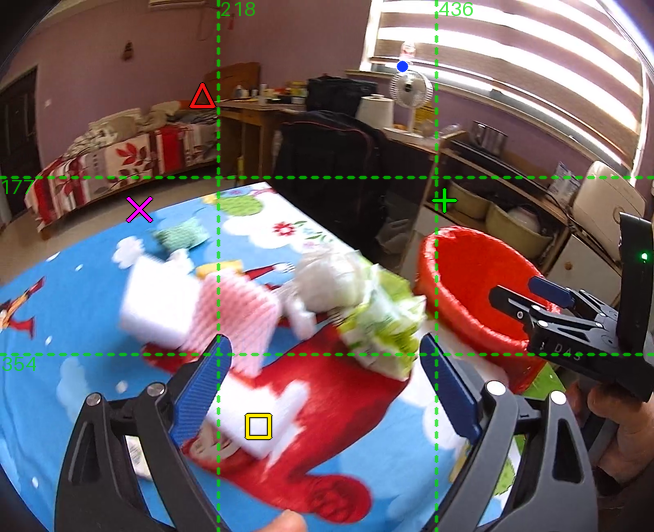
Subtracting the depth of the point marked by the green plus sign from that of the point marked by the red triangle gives 163.1 centimeters.
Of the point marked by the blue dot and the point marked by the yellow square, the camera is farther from the point marked by the blue dot.
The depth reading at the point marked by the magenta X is 152.6 centimeters.
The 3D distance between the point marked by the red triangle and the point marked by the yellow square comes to 373.8 centimeters.
